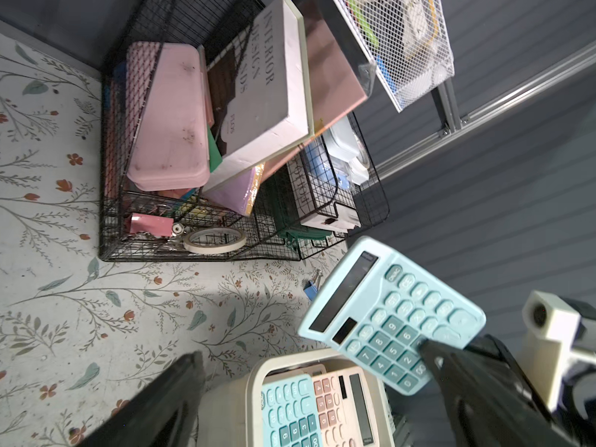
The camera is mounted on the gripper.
Tell me which way, left or right, the TCP should go for the pink case at (168, 155). Left.
How far does the hand have to reach forward to get level with the blue calculator at (382, 306)? A rough figure will do. 11 cm.
Should the TCP slide left or right to align with the blue calculator at (382, 306)? Right.
Find the distance between the pink case at (168, 155) and the camera. A rough figure will do. 30 cm.
